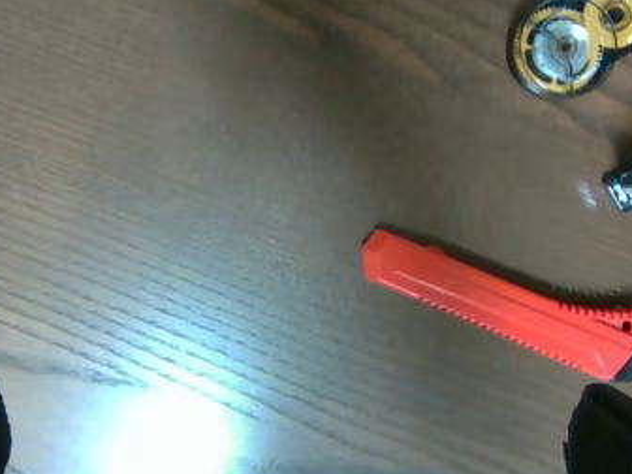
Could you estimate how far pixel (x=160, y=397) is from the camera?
11.5 inches
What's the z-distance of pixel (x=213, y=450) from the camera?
11.7 inches
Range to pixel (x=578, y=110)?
11.8 inches
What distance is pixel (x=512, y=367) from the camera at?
12.1 inches
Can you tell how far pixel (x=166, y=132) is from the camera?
11.1 inches
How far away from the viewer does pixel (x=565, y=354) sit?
11.5 inches
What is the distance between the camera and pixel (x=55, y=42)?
10.8 inches
